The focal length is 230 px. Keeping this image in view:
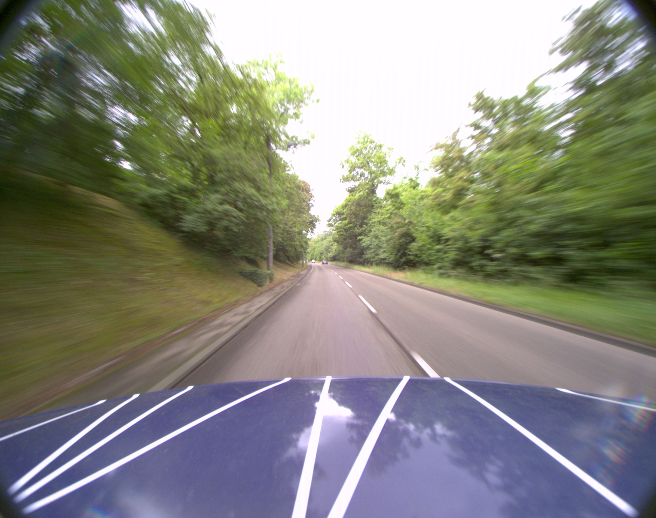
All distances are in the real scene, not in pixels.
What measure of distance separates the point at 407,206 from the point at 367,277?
23.3 feet

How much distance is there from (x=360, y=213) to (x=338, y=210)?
17.8 ft

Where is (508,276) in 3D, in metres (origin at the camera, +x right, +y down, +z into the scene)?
(6.35, 0.53, 8.19)

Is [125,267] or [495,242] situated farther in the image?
[495,242]

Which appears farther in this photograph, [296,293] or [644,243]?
[296,293]

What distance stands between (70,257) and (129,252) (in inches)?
69.9

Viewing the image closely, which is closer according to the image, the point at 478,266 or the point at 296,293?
the point at 478,266

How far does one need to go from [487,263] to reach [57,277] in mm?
12314

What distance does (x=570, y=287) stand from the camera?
6583 millimetres

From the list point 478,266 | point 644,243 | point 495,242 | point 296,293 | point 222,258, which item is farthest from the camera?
point 222,258

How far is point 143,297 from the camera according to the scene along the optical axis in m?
5.51

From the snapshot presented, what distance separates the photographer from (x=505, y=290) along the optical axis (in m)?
9.16

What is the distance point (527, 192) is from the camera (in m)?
8.29

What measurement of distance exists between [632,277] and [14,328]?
468 inches

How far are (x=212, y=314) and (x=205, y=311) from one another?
0.23m

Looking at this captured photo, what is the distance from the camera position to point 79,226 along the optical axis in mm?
6559

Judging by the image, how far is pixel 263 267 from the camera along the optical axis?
60.1 ft

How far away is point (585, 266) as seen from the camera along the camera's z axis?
5.82 m

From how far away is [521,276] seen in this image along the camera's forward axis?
8.00 m

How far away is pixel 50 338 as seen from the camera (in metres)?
3.38

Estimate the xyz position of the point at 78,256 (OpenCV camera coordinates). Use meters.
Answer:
(-5.84, -0.11, 5.35)

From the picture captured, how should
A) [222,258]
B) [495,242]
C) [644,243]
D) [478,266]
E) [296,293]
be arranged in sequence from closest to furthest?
1. [644,243]
2. [495,242]
3. [478,266]
4. [296,293]
5. [222,258]

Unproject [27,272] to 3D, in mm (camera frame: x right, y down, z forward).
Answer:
(-5392, 194, 4112)
